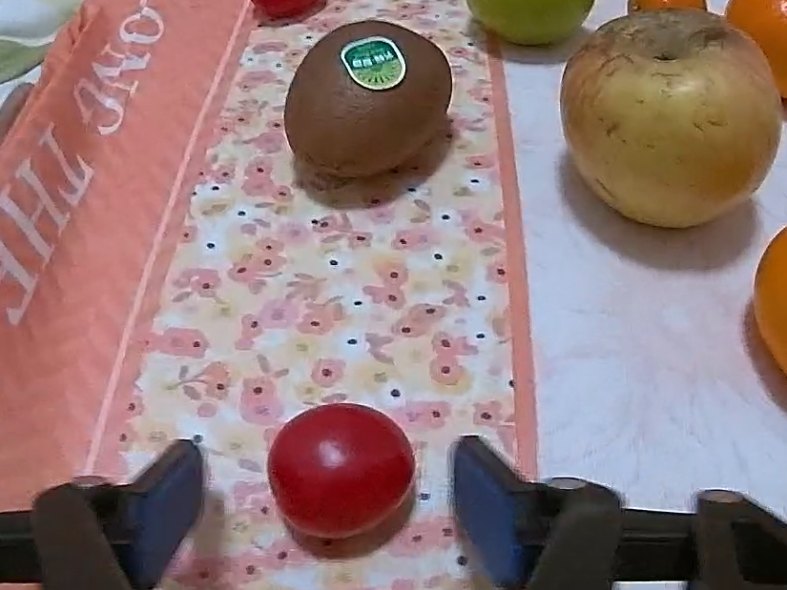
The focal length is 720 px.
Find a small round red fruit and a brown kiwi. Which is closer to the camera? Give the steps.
Small round red fruit: at (339, 465), depth ≈ 15.3 cm
Brown kiwi: at (349, 130), depth ≈ 21.5 cm
Compare the depths: 15.3 < 21.5
Closer to the camera: small round red fruit
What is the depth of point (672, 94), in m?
0.176
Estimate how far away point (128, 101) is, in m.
0.282
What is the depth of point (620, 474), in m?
0.168
